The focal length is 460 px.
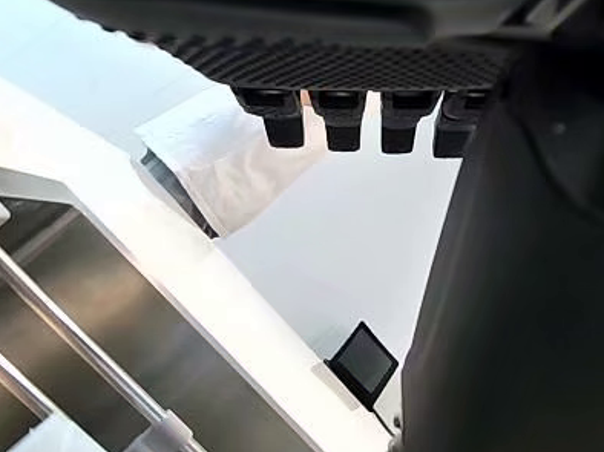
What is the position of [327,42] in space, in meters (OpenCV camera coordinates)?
(0.003, -0.022, 0.054)

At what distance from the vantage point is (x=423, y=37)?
4.9 centimetres

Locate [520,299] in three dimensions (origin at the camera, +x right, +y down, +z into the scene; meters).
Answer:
(0.024, 0.008, 0.047)

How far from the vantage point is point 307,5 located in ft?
0.16

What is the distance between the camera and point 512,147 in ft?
0.15

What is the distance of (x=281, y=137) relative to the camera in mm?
162

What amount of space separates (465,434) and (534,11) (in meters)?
0.05

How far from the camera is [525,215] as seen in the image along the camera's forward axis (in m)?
0.05

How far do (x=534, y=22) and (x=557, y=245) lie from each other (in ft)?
0.08

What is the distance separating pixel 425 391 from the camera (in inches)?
2.44

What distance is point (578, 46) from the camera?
0.04m

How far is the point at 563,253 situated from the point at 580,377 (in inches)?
0.55

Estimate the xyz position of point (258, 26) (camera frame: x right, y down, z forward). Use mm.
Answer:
(-5, -23, 53)

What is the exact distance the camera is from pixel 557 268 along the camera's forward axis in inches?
1.71

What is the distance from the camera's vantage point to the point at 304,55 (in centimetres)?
7.5
